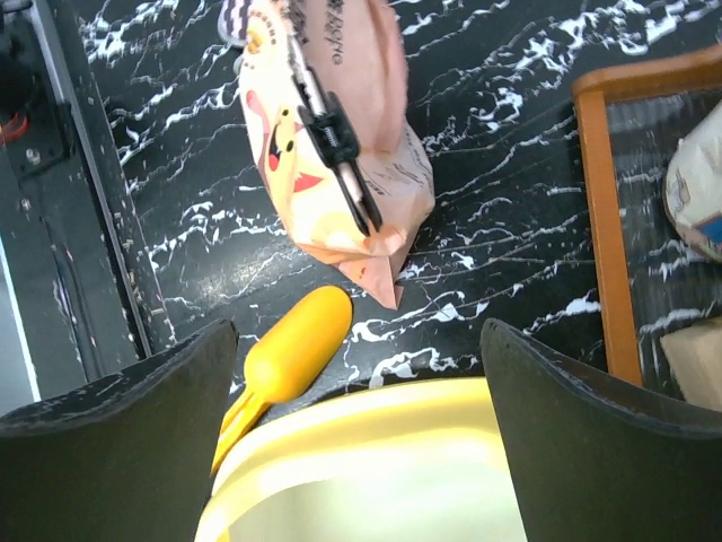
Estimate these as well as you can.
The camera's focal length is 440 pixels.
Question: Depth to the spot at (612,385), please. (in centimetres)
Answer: 9.0

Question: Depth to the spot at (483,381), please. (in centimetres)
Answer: 29.2

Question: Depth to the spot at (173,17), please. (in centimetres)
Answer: 48.6

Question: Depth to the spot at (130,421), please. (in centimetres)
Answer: 8.1

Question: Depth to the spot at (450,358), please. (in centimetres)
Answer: 38.0

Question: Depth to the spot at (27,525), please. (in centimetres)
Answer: 6.0

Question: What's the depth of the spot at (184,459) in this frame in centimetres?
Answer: 10.5

